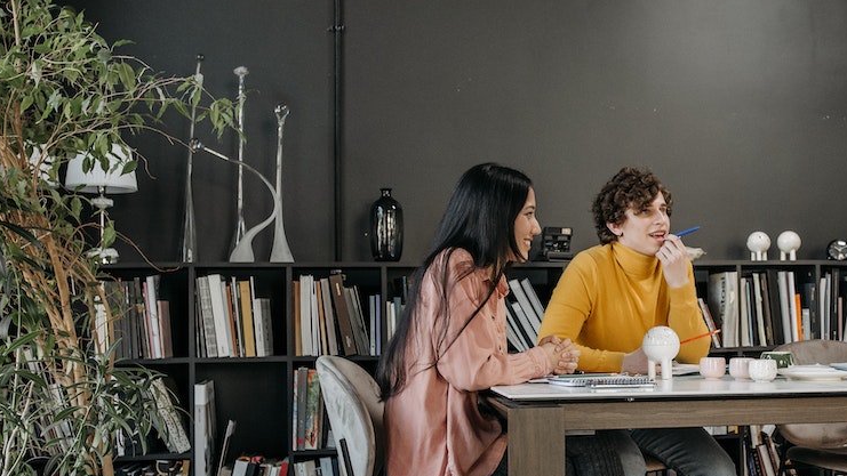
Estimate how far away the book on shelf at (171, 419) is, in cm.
304.3
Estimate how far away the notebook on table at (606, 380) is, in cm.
251.4
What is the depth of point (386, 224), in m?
3.891
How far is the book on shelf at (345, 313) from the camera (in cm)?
385.5
